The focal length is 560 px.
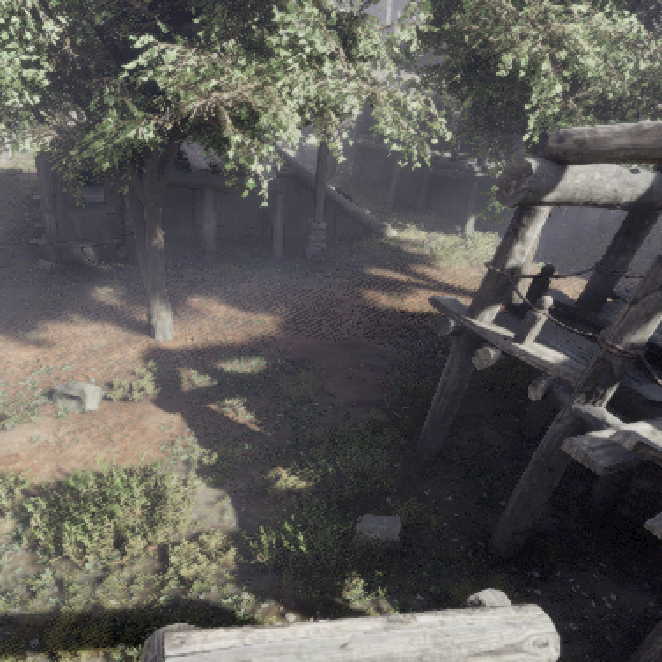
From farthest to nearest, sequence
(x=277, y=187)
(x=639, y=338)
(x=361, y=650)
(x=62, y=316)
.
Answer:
(x=277, y=187) > (x=62, y=316) > (x=639, y=338) > (x=361, y=650)

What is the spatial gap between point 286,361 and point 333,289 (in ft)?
16.5

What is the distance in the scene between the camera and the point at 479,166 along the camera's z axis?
23251mm

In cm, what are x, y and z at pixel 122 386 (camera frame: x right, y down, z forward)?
(-408, 116, 1135)

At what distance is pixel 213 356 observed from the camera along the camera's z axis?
507 inches

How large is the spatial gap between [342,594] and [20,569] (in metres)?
4.15

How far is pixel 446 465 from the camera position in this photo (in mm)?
9540

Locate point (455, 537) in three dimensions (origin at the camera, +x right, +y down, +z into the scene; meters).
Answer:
(1.85, 3.08, 7.93)

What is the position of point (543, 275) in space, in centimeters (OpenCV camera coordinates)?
(331, -82, 876)

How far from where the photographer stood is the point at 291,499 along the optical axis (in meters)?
8.58

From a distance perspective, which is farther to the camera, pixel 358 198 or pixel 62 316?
pixel 358 198

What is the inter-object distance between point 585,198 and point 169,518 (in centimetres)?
720

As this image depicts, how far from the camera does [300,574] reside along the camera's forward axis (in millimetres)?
7311

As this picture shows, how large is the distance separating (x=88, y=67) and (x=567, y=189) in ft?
25.7

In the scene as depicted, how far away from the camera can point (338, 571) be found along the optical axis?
22.0 feet

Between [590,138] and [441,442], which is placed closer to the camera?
[590,138]

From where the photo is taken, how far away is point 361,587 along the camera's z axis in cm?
691

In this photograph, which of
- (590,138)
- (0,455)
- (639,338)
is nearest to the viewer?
(639,338)

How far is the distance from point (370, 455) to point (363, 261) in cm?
1202

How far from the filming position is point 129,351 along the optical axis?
42.1ft

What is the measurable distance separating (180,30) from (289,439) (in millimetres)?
6866

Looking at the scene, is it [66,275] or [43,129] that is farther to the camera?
[66,275]

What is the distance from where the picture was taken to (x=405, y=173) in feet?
95.1
